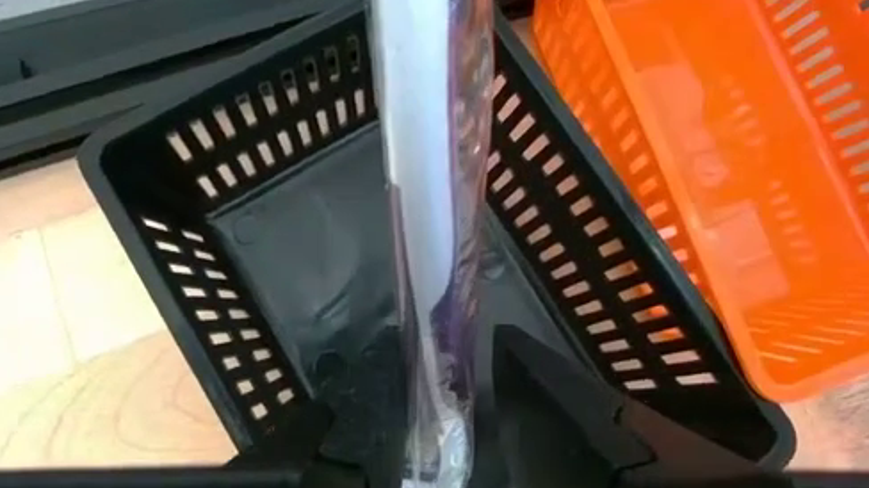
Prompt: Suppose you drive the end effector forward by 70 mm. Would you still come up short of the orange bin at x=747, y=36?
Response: Yes.

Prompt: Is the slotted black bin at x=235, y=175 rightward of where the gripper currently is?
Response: No.

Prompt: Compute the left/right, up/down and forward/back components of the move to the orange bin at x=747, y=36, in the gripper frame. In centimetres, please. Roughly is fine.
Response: right: 12; up: 6; forward: 13

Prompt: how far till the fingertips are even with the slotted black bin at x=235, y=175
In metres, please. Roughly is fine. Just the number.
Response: 0.08

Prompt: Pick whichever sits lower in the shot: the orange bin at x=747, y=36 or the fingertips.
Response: The fingertips.

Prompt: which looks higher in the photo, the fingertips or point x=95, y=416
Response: The fingertips.

